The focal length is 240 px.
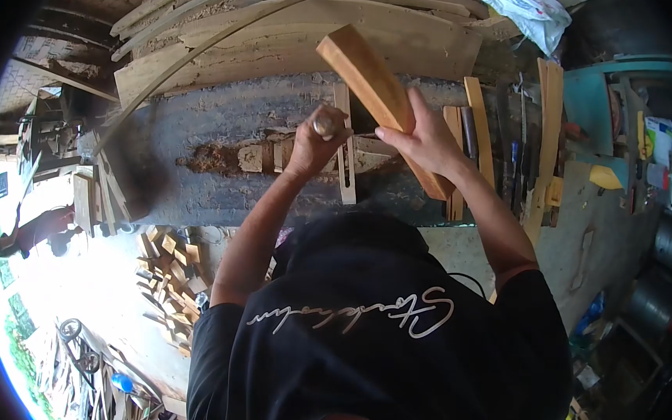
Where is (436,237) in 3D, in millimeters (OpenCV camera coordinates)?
(593, 163, 1336)

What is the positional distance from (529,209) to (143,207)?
121.4 cm

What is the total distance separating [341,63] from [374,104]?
7.0 cm

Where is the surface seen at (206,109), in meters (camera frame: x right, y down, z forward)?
(-0.355, -0.275, 0.546)

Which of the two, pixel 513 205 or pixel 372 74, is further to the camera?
pixel 513 205

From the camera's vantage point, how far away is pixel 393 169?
0.584 meters

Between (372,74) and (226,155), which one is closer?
(372,74)

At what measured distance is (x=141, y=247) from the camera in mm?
1307

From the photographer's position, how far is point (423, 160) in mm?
286

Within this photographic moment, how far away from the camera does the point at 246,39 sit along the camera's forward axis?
737 mm

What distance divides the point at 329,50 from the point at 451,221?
1.657ft

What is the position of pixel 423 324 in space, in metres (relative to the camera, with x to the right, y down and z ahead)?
(0.074, 0.097, 0.178)

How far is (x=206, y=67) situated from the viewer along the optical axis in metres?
0.802

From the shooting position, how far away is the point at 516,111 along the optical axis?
19.96 inches

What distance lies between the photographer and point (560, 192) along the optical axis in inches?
20.46

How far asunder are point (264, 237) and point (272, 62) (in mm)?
821

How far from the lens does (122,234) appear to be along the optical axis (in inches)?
52.81

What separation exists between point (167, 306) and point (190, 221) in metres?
1.423

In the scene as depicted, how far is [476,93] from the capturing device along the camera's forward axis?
49.7 centimetres

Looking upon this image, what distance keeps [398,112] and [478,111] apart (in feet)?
1.256

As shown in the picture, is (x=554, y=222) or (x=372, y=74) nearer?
(x=372, y=74)
